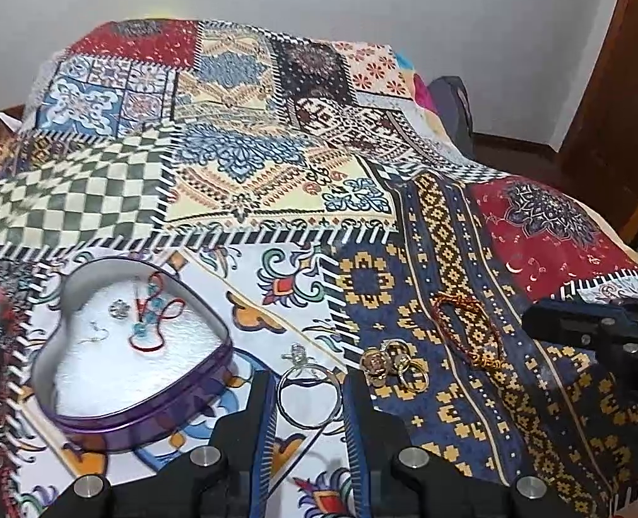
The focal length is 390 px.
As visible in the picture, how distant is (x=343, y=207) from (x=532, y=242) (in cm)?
17.2

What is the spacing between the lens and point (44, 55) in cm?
103.7

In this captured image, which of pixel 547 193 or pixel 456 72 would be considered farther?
pixel 456 72

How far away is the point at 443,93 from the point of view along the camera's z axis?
1.47 meters

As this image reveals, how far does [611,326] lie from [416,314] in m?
0.15

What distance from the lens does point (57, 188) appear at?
9.65 inches

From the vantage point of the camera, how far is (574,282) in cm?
25.0

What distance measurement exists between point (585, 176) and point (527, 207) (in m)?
1.88

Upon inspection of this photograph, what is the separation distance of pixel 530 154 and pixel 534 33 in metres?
0.74

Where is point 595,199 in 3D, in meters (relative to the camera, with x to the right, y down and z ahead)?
(1.448, -0.338, 1.646)

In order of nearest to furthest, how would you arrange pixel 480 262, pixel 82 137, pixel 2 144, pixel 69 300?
1. pixel 69 300
2. pixel 480 262
3. pixel 82 137
4. pixel 2 144

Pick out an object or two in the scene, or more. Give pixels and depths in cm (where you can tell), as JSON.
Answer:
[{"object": "patchwork bedspread", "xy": [247, 183], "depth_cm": 28.8}, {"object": "small silver ring", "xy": [298, 353]}, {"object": "purple heart-shaped tin", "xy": [159, 423], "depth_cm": 15.6}, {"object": "red thread bracelet", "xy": [468, 322]}, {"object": "thin silver hoop", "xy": [310, 400]}]

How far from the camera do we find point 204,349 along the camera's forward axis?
170mm

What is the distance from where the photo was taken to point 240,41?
659 mm

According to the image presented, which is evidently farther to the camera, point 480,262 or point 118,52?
point 118,52

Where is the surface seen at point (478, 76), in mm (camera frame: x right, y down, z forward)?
(756, -877, 1591)

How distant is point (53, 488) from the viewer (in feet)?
0.43

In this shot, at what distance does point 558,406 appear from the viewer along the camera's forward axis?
202 millimetres
